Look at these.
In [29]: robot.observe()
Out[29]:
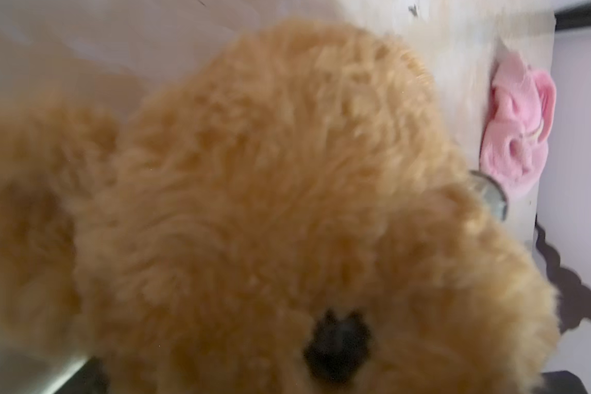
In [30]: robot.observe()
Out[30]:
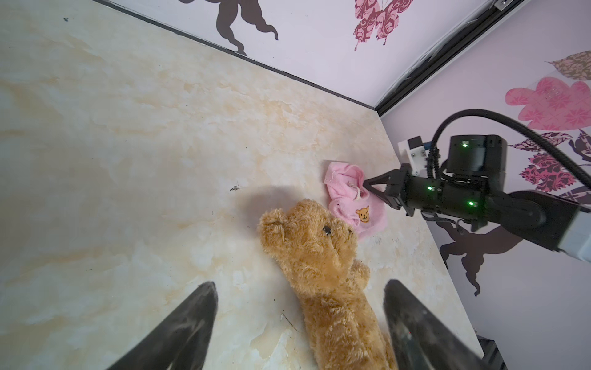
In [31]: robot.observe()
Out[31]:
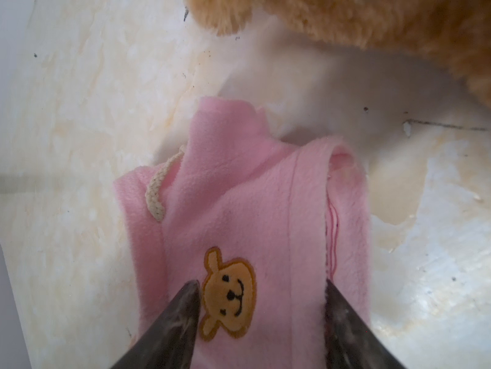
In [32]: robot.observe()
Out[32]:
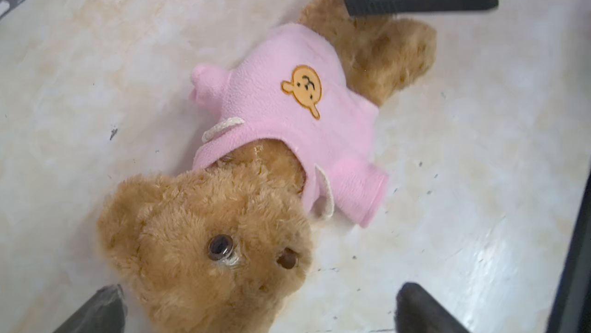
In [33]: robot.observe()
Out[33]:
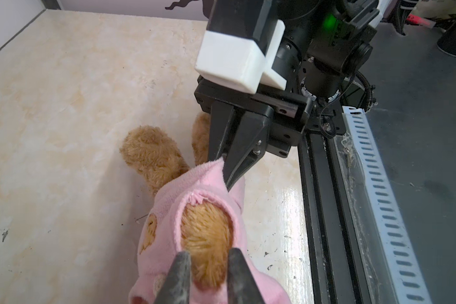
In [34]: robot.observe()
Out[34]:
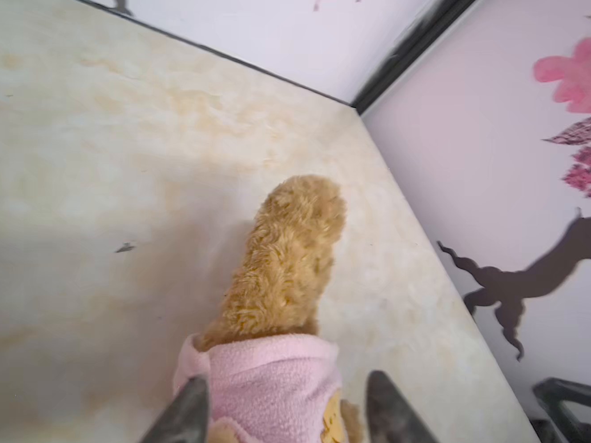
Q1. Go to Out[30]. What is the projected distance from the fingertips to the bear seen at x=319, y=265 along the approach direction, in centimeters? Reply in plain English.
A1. The bear seen at x=319, y=265: 11.3 cm.

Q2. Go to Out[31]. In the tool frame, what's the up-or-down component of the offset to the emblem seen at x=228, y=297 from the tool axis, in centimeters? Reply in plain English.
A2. A correction of 0.3 cm down.

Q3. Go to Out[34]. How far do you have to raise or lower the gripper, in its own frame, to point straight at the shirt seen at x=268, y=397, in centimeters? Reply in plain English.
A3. The shirt seen at x=268, y=397 is 5.7 cm down.

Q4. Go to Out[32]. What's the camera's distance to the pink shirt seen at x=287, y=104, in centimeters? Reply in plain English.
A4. It's about 22.5 cm away.

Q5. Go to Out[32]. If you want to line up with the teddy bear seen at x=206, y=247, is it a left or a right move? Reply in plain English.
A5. Hmm, left.

